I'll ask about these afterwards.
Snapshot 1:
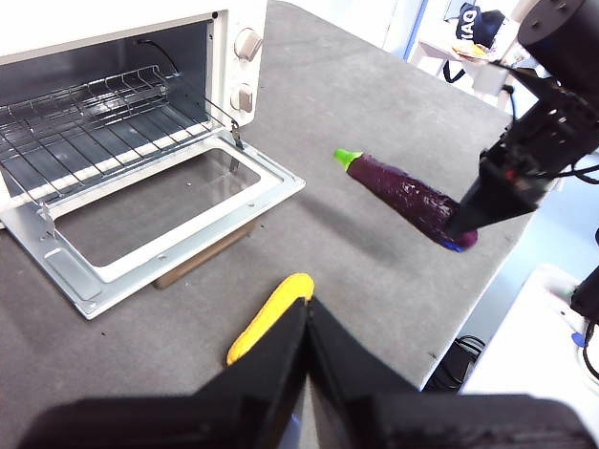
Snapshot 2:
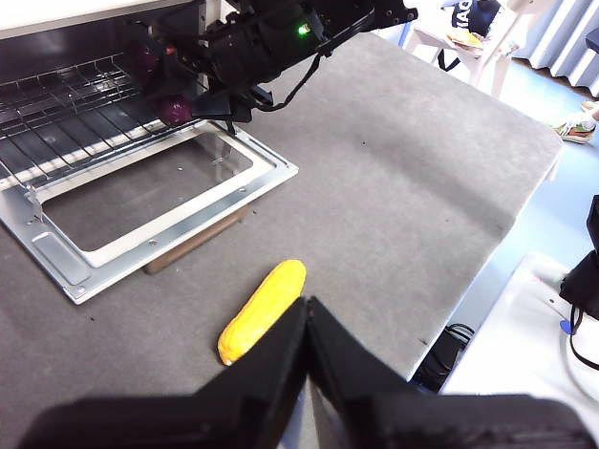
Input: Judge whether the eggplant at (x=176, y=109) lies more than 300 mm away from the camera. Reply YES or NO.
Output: YES
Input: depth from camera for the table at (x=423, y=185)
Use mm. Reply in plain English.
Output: In this image, the depth of the table at (x=423, y=185) is roughly 645 mm.
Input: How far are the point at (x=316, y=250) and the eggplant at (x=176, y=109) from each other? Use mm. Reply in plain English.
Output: The eggplant at (x=176, y=109) lies at a distance from the point at (x=316, y=250) of about 231 mm.
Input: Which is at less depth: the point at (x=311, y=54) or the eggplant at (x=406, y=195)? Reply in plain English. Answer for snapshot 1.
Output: Of the point at (x=311, y=54) and the eggplant at (x=406, y=195), the camera is closer to the eggplant at (x=406, y=195).
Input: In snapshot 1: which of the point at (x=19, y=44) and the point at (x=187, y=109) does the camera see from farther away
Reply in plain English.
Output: Between the point at (x=19, y=44) and the point at (x=187, y=109), the greater distance from the camera belongs to the point at (x=187, y=109).
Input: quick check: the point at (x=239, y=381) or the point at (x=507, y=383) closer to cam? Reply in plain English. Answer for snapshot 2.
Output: For the point at (x=239, y=381) versus the point at (x=507, y=383), closer to the camera is the point at (x=239, y=381).
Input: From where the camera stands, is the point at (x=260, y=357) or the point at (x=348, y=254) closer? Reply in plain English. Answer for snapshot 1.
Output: Looking at the point at (x=260, y=357) and the point at (x=348, y=254), what sits nearer the lens is the point at (x=260, y=357).
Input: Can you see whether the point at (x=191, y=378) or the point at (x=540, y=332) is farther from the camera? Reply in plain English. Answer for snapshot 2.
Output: Between the point at (x=540, y=332) and the point at (x=191, y=378), the one that lies farther from the camera is the point at (x=540, y=332).
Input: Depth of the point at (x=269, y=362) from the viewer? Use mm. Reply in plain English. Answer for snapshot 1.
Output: From the lens, the point at (x=269, y=362) is about 90 mm away.
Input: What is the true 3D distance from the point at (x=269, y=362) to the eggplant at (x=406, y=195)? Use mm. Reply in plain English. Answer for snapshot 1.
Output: The actual distance between the point at (x=269, y=362) and the eggplant at (x=406, y=195) is close to 367 mm.
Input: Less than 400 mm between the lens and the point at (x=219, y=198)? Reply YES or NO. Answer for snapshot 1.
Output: NO
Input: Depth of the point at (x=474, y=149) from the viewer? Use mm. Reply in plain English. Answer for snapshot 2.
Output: Seen from the camera, the point at (x=474, y=149) lies at a depth of 737 mm.
